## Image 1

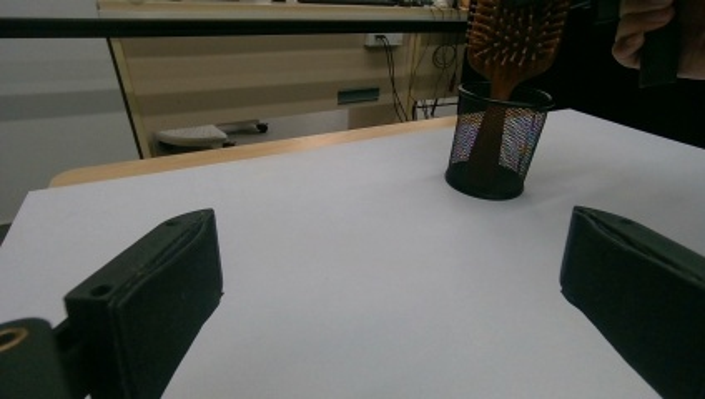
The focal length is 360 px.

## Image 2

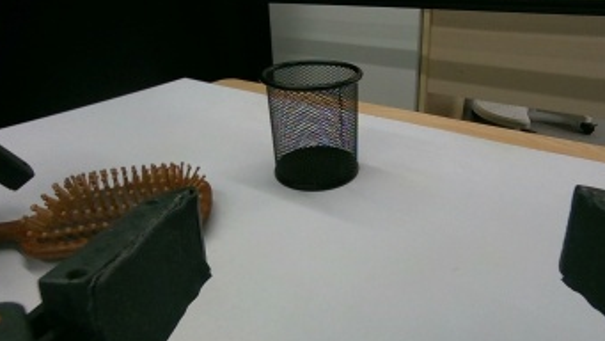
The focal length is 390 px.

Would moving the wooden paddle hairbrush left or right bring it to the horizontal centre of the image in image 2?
right
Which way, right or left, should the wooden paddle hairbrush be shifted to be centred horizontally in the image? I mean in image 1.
left
